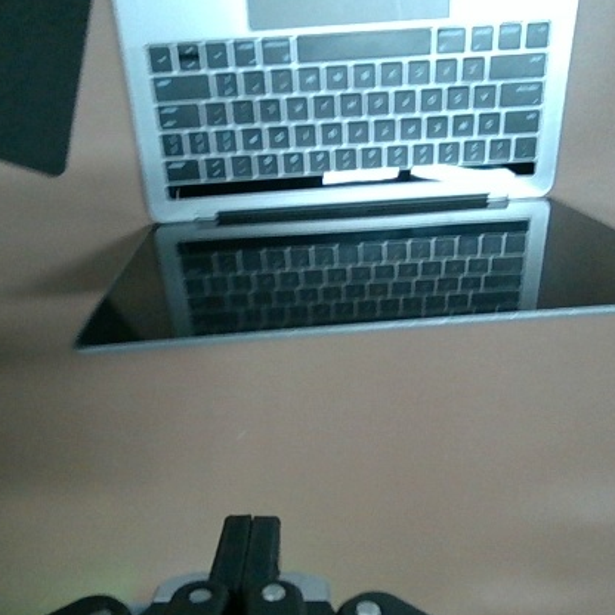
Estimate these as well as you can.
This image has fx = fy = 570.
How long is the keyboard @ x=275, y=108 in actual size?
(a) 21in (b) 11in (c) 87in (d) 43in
(b) 11in
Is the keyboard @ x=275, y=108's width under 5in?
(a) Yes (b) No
(a) Yes
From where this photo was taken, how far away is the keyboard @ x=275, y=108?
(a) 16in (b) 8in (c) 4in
(a) 16in
